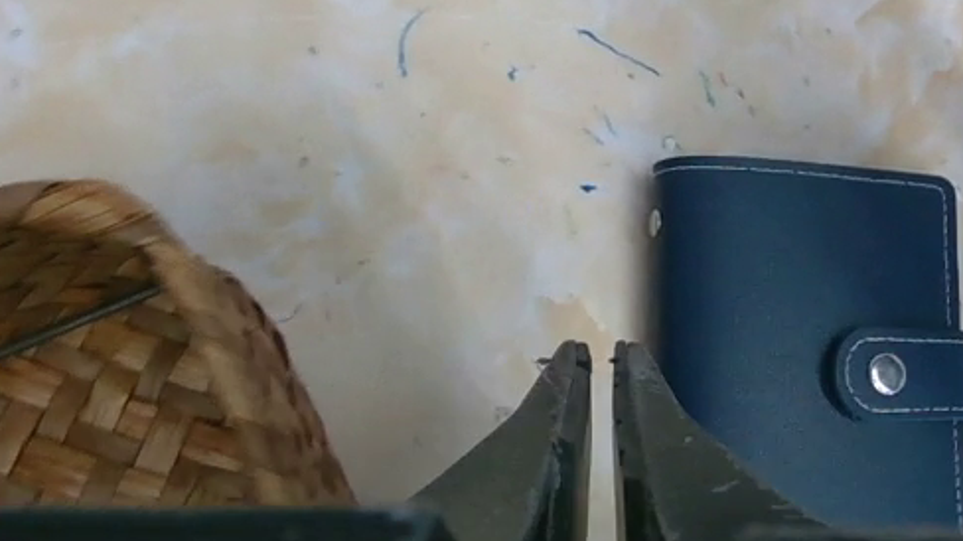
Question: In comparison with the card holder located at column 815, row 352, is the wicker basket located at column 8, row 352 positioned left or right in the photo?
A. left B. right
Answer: A.

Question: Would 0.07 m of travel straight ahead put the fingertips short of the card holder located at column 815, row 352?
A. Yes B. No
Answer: B.

